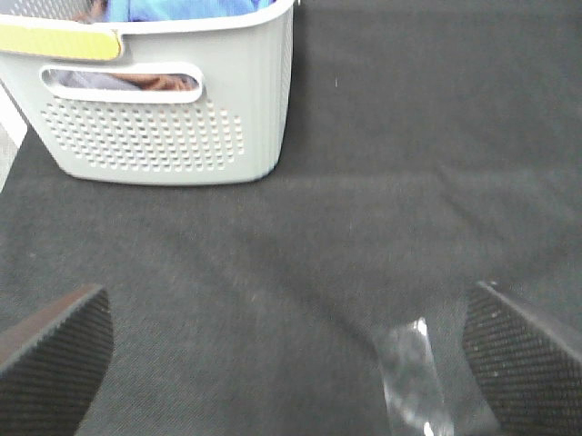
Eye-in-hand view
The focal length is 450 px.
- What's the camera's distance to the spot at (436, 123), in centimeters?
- 51.7 cm
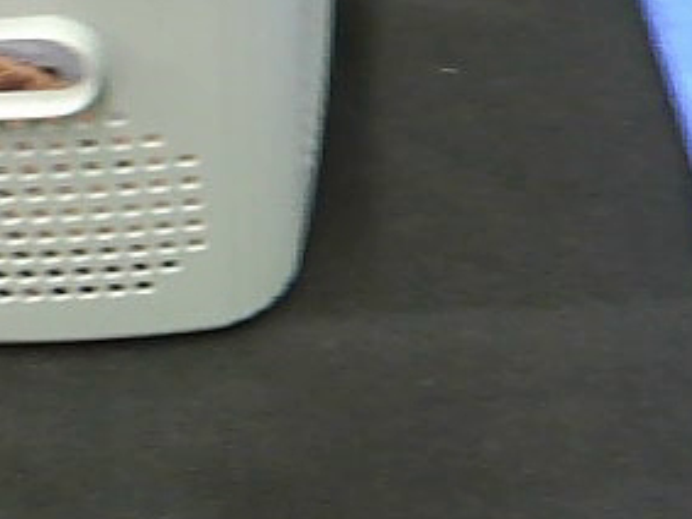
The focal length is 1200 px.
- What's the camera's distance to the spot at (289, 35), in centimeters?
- 37.5 cm
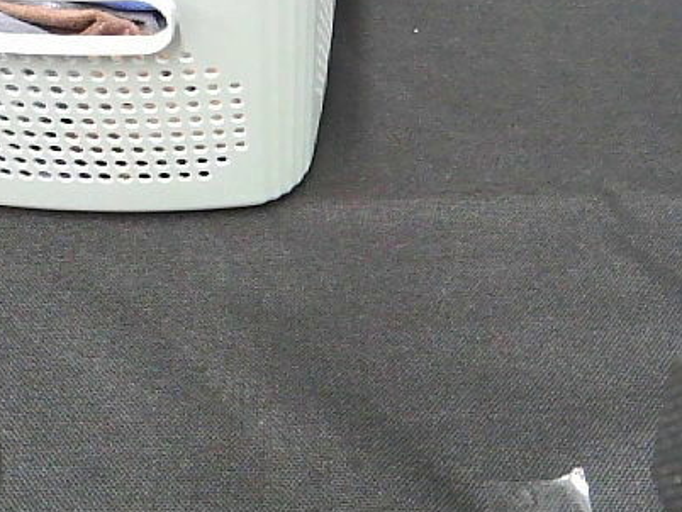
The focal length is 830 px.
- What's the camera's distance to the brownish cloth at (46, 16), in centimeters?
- 47.4 cm
